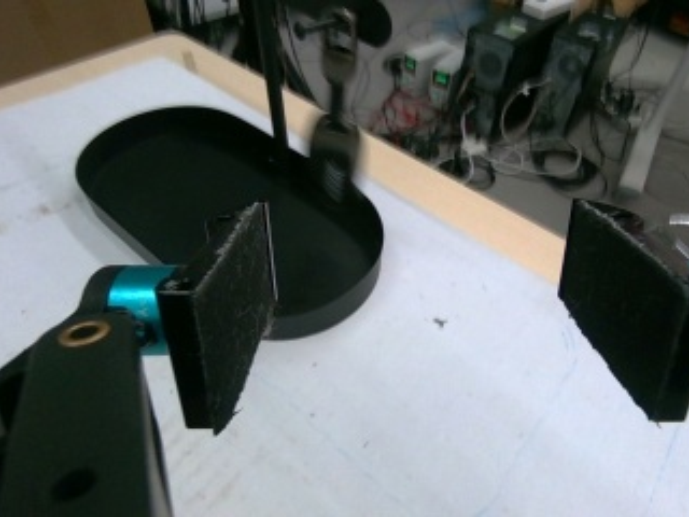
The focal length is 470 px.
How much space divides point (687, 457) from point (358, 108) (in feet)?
5.386

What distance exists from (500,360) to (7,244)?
0.393m

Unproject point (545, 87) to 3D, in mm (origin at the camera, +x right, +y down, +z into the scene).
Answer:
(666, -566, 1492)

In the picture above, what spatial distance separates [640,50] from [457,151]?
115.3 cm

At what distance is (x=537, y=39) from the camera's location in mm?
1388

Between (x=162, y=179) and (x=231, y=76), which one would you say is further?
(x=231, y=76)

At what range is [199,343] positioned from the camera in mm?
78

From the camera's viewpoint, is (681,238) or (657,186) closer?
(681,238)

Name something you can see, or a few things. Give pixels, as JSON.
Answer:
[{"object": "tray", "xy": [356, 281]}]

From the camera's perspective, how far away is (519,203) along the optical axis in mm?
1374

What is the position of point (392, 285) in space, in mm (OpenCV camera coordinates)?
(38, 21, 360)

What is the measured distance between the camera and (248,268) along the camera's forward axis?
0.099m

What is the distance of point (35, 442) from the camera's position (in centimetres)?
5.4

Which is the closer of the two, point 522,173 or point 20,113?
point 20,113

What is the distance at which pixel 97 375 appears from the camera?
6.3 cm

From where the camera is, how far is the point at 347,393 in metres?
0.301

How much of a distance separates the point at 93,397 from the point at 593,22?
1842mm

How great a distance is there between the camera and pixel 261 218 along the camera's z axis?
108 mm
